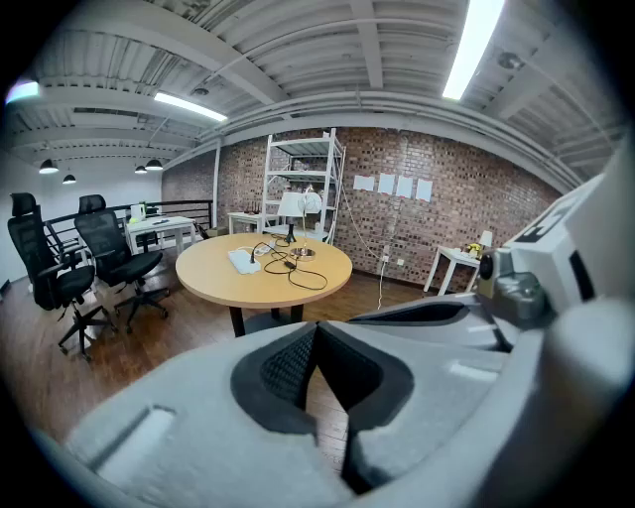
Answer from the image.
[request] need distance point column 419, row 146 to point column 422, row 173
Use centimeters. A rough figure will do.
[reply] My estimate is 41 cm.
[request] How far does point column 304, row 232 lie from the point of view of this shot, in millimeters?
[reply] 2118 mm.
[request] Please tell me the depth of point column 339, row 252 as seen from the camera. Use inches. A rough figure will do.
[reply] About 39 in from the camera.
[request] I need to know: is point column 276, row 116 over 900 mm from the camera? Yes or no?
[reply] Yes.
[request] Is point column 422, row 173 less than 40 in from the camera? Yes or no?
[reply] No.
